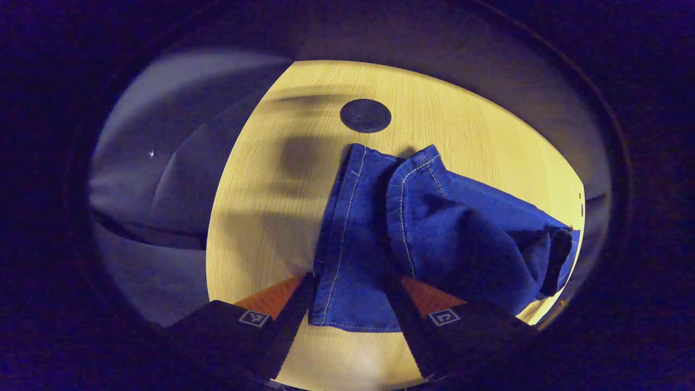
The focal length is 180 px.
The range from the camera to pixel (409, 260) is 0.130 m.
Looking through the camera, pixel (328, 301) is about 0.124 m away.
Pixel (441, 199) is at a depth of 0.141 m.
